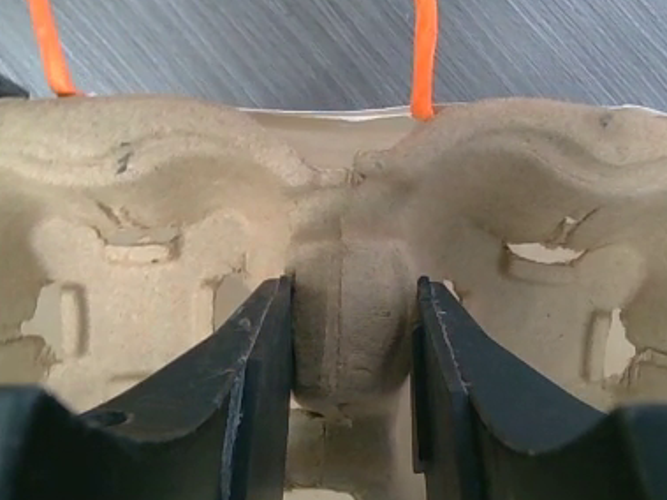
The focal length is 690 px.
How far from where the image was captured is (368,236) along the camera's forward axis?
0.457 ft

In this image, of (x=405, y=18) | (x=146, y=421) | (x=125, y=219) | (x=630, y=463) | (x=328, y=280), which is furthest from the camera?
(x=405, y=18)

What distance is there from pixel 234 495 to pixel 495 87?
14.87 inches

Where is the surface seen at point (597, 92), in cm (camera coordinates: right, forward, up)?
(16.2, 40.9, 9.7)

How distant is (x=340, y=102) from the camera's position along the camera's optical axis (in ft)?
1.376

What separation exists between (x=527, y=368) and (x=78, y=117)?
0.107 metres

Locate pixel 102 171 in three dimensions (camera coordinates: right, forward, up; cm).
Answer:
(-5.0, 15.1, 1.7)

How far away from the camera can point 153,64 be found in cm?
42.5

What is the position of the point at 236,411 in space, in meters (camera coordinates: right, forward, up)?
(-0.011, 0.081, -0.019)

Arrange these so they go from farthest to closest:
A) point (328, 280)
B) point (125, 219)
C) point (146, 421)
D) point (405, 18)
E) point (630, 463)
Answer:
point (405, 18), point (125, 219), point (328, 280), point (146, 421), point (630, 463)

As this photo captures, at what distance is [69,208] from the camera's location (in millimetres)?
169

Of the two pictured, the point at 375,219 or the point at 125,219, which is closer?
the point at 375,219

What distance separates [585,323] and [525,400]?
4.06 inches

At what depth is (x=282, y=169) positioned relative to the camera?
0.146m

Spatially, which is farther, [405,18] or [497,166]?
[405,18]

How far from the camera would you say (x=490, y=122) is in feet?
0.458

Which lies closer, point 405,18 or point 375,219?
point 375,219

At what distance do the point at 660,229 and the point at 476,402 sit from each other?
104 millimetres

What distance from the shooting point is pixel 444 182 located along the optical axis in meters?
0.147

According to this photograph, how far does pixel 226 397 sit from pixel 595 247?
12.1 cm

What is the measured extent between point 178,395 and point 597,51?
1.297 ft

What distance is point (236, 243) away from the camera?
0.182 meters

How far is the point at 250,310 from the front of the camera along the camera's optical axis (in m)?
0.120
